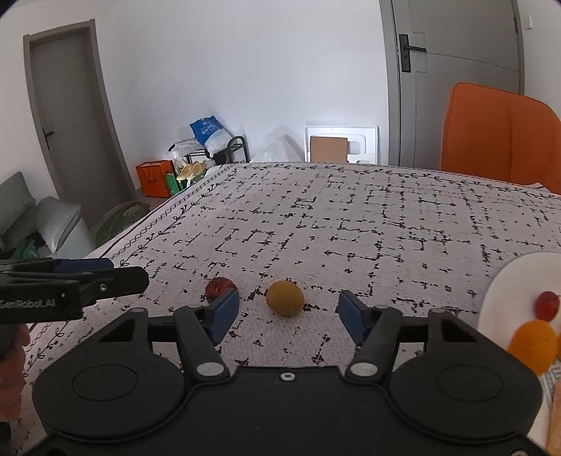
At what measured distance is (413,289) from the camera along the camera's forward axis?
18.6 cm

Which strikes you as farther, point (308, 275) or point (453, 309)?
point (308, 275)

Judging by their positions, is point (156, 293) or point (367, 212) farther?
point (367, 212)

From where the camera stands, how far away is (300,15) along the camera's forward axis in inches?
46.62

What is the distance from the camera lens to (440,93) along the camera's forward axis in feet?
3.801

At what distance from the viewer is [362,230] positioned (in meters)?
0.258

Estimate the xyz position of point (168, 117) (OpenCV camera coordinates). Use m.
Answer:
(-1.026, -0.974, 1.921)

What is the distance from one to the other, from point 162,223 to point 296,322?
253mm

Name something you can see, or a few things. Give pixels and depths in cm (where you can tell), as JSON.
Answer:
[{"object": "orange", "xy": [533, 346]}, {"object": "small yellow-brown fruit", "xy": [285, 298], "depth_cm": 18.1}, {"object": "white plate", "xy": [505, 281], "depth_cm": 13.4}, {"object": "small dark red fruit", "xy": [218, 288]}]

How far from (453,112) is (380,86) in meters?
1.015

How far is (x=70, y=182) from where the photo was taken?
69.15 inches

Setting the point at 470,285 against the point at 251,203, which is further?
the point at 251,203

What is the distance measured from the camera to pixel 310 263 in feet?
0.749

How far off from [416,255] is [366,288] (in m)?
0.063

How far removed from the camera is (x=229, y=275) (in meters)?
0.228

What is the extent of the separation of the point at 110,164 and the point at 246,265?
2.671m

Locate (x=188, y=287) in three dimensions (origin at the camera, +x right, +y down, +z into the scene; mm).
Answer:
(-91, 51, 223)

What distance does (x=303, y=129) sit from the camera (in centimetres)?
163.2
